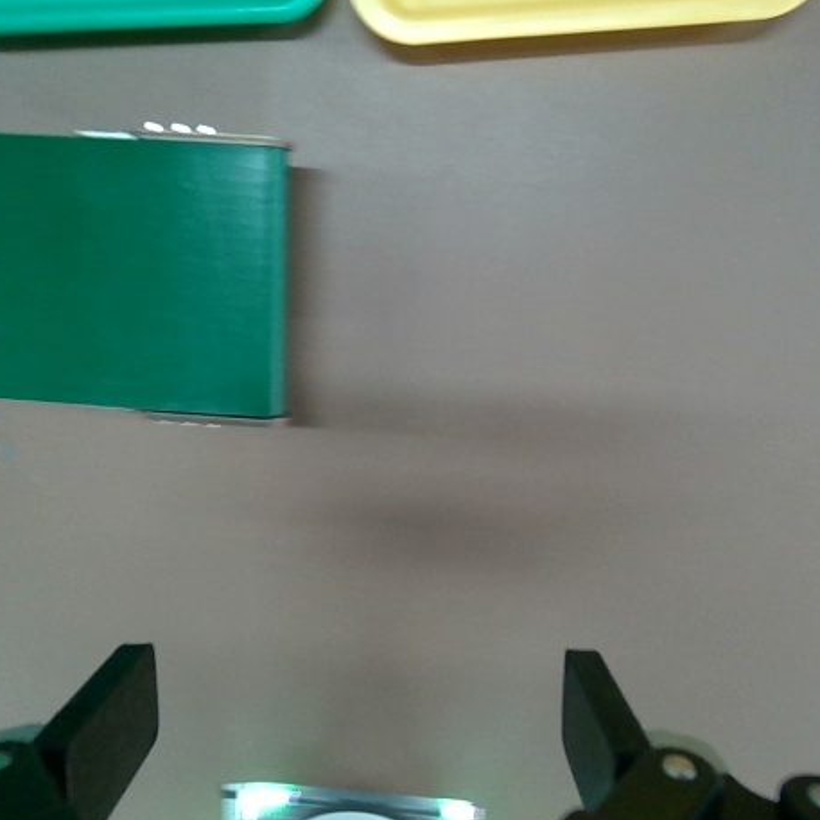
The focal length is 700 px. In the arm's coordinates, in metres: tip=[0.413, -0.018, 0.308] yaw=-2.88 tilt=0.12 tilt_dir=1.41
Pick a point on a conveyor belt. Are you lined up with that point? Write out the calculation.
Conveyor belt: at (49, 266)
Where the gripper would land: (413, 400)
Gap right in the picture ≈ -0.201 m
Gap up in the picture ≈ 0.091 m
Picture right, in the arm's axes = (cos(yaw), sin(yaw)) = (cos(-2.88), sin(-2.88)) = (-0.966, -0.259)
Picture up, in the arm's axes = (-sin(yaw), cos(yaw)) = (0.259, -0.966)
Move = gap right × picture right + gap up × picture up = -0.201 × (-0.966, -0.259) + 0.091 × (0.259, -0.966) = (0.218, -0.036) m
New position = tip + move = (0.413, -0.018) + (0.218, -0.036) = (0.631, -0.054) m
Distance to move = √(0.218² + (-0.036)²) = 0.221 m
Lined up (within 0.02 m)? 0.221 ≥ 0.02, so no
